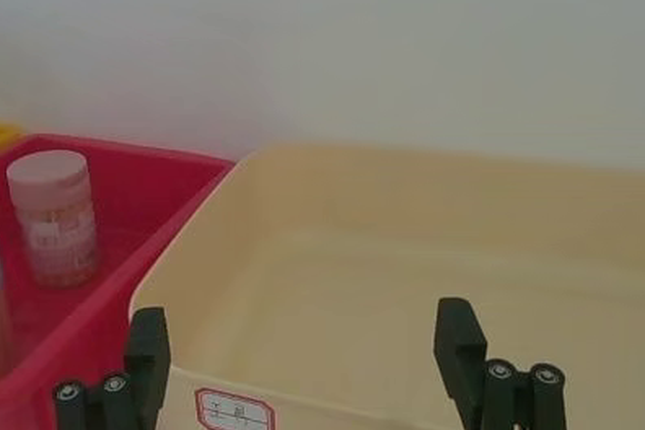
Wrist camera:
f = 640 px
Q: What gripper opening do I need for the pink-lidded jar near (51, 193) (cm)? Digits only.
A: 4.5
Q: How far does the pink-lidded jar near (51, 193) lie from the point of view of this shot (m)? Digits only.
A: 0.396
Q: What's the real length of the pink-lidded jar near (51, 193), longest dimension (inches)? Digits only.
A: 3.6
